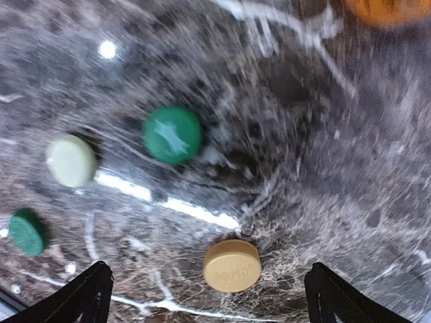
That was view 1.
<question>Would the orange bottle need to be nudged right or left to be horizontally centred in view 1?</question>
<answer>Left.</answer>
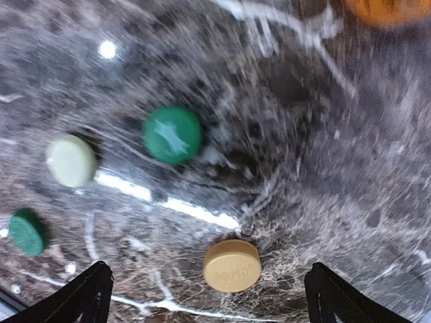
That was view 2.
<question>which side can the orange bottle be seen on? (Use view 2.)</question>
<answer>Right.</answer>
